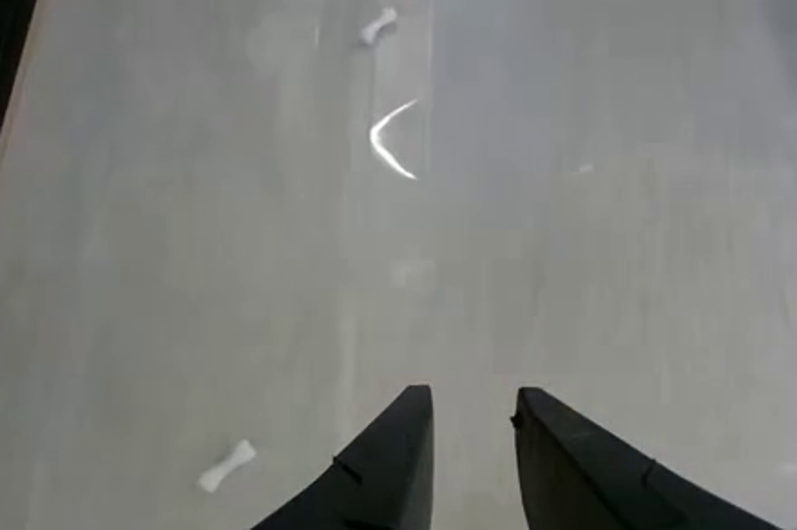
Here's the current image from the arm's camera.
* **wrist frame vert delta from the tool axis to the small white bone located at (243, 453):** 7.9 cm down
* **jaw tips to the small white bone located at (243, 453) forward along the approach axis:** 11.2 cm
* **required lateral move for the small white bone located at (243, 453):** left
